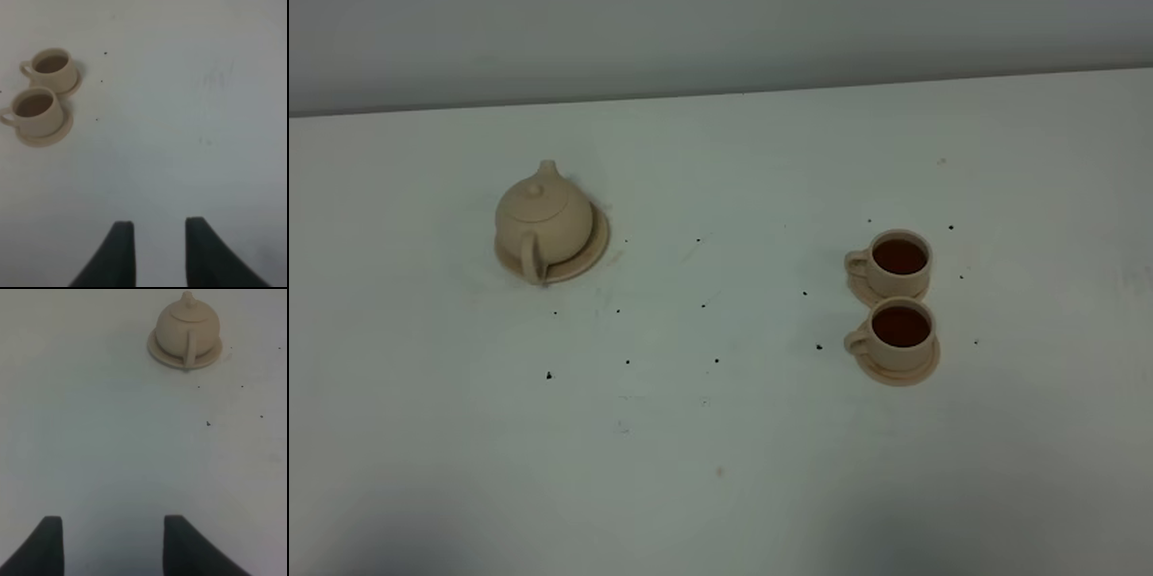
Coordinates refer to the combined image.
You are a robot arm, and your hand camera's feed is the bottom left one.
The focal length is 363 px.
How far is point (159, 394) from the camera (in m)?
0.481
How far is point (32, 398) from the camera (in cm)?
48.7
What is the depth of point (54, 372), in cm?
51.6
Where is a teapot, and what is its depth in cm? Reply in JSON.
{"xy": [188, 325], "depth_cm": 47.7}
